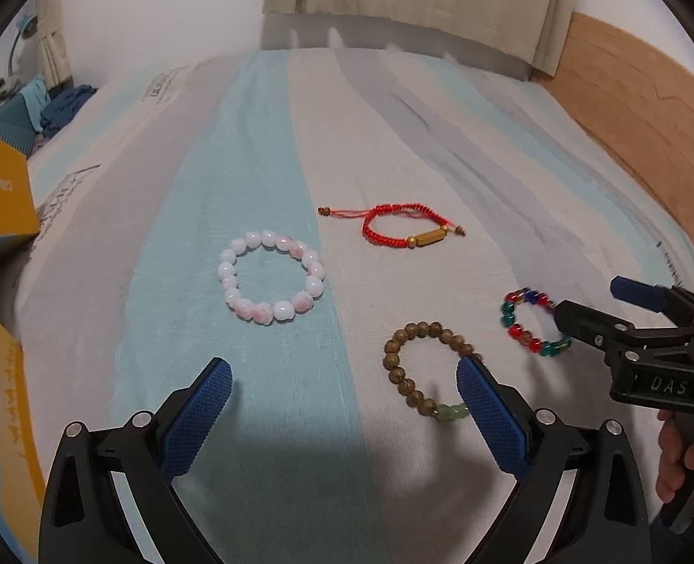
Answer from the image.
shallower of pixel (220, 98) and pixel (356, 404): pixel (356, 404)
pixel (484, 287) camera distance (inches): 7.5
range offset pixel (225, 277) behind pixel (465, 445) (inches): 1.7
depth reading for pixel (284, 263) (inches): 7.2
